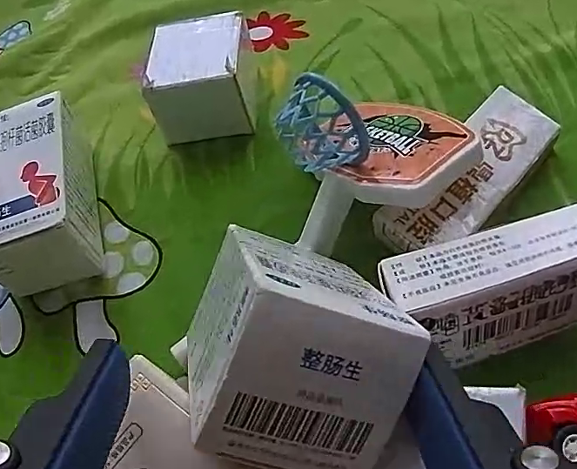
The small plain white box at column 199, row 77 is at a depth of one hundred ninety-seven millimetres.
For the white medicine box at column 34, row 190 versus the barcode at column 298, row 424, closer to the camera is the barcode.
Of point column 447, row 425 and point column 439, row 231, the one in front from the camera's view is point column 447, row 425.
